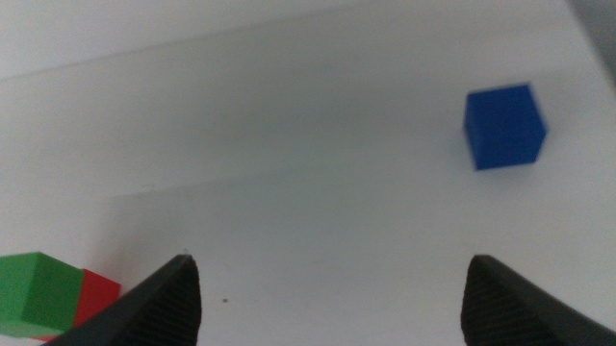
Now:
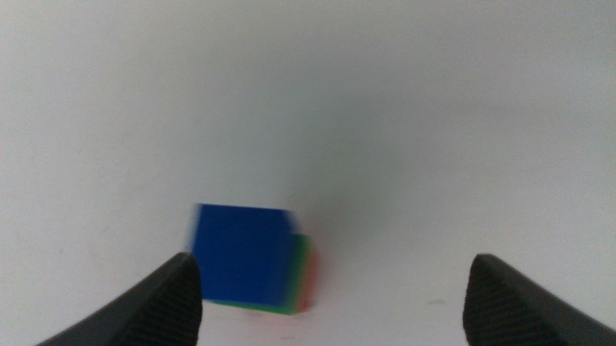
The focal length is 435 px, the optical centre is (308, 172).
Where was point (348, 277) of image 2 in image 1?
hidden
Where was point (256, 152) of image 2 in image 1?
[110, 191]
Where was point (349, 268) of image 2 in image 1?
hidden
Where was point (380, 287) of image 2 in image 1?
[212, 281]
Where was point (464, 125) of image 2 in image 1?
[281, 127]
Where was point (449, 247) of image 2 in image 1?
[270, 231]
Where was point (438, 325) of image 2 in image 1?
[263, 303]
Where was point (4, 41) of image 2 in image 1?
out of view
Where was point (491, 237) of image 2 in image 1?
[306, 214]
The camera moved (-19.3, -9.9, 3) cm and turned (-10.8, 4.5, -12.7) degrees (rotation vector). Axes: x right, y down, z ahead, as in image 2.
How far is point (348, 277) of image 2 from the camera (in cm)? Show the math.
In image 1: hidden, so can't triangulate
Estimated depth: about 37.6 cm
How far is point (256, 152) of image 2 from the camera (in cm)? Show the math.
In image 1: (110, 191)
Lens distortion: small
Without the rotation = (110, 191) rotated by (10.8, -4.5, 12.7) degrees = (73, 57)
Disparity in x = 73 - 256 = -183 px
Pixels from centre = 73 - 308 = -235 px
Depth = (focal length * move right - pixels from centre * move ahead) / disparity = (435 * (-19.3) - (-235) * 3) / (-183) = (-8395.5 - (-705)) / (-183) = -7690.5 / (-183) = 42.0 cm
